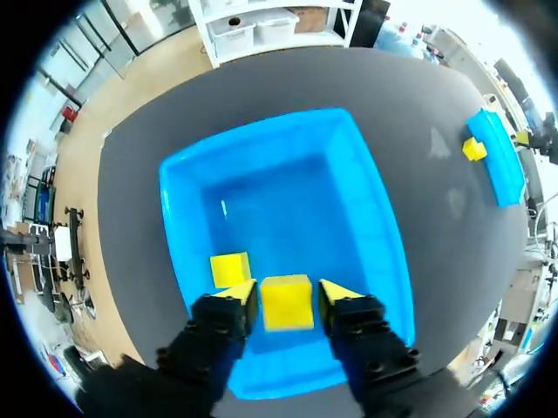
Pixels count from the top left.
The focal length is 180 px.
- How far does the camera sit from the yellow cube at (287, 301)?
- The depth is 9.6 centimeters.
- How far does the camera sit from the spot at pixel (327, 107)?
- The depth is 21.6 centimeters.
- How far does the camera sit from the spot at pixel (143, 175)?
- The depth is 19.8 centimeters.
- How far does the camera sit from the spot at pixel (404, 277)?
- The depth is 12.0 centimeters.
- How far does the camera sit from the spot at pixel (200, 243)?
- The depth is 15.8 centimeters.
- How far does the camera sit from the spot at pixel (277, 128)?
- The depth is 13.6 centimeters.
